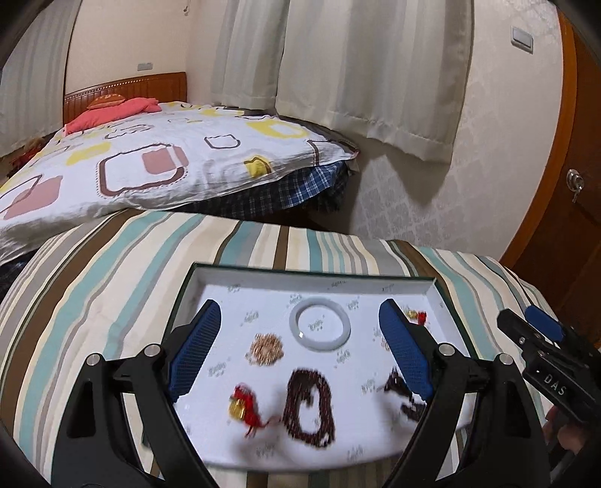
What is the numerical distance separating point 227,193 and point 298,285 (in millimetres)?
420

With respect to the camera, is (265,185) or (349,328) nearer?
(349,328)

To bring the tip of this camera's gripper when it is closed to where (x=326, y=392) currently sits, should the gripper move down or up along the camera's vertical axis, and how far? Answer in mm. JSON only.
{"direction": "down", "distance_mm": 107}

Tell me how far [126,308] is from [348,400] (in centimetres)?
26.7

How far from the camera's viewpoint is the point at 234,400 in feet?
0.530

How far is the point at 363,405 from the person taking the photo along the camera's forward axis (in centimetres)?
17.7

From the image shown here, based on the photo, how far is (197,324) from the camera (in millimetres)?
82

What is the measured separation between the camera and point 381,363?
0.712 feet

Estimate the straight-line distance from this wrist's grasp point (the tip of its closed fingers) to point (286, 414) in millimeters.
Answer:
122

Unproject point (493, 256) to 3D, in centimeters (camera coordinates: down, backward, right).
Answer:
(5.2, -63.2, 71.2)

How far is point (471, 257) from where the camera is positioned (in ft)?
1.511

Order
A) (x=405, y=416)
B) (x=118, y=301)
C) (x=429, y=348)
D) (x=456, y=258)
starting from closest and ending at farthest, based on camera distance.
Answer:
(x=429, y=348) → (x=405, y=416) → (x=118, y=301) → (x=456, y=258)

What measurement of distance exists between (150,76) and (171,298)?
2.576 metres

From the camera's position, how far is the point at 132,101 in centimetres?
130.8

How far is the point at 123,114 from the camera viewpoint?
121.8 cm

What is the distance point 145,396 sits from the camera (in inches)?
1.68

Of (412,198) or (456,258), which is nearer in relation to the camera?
(456,258)

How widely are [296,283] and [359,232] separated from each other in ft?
2.764

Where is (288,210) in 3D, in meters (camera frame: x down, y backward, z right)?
(-0.112, -0.800, -0.042)

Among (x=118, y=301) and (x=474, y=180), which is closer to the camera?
(x=118, y=301)

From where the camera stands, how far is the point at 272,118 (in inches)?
40.88

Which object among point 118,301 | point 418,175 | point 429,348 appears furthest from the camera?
point 418,175

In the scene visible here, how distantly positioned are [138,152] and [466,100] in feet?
3.457

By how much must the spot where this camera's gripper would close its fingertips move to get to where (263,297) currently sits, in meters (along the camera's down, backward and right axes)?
(0.032, -0.141, -0.044)

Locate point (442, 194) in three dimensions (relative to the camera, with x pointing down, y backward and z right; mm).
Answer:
(-174, -719, 518)

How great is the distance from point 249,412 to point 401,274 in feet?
0.923

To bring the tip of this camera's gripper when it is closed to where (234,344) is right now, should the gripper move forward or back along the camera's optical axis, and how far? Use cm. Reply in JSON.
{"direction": "forward", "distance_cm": 8.4}
